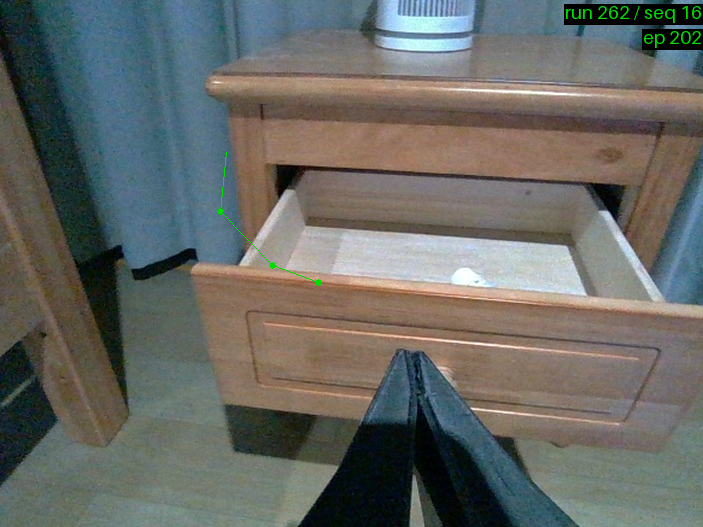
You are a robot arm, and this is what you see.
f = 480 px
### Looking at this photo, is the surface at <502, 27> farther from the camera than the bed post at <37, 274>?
Yes

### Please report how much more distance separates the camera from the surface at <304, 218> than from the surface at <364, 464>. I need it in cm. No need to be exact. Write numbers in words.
Fifty centimetres

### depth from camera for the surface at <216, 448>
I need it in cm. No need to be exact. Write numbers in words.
Sixty-seven centimetres

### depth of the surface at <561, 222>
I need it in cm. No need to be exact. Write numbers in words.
Fifty-three centimetres

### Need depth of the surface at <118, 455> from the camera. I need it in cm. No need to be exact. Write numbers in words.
Sixty-six centimetres

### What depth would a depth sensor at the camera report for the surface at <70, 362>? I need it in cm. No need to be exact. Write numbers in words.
Fifty-eight centimetres

